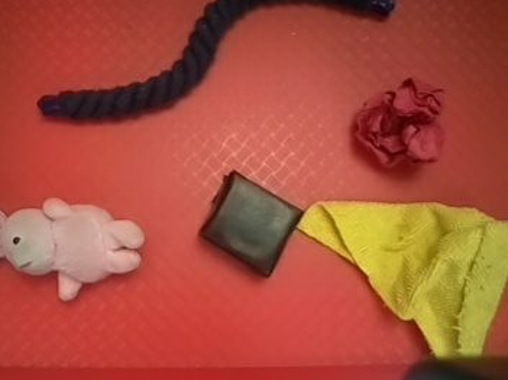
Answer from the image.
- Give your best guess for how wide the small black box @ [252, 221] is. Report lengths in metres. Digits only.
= 0.043
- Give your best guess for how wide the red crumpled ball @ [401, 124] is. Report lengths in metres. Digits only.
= 0.045
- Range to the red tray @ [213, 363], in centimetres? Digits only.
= 26.4
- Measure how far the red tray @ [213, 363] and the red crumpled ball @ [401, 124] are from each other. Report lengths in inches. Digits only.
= 6.5
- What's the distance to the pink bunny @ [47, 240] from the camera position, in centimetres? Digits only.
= 24.1
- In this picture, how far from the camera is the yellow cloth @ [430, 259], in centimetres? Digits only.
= 26.2
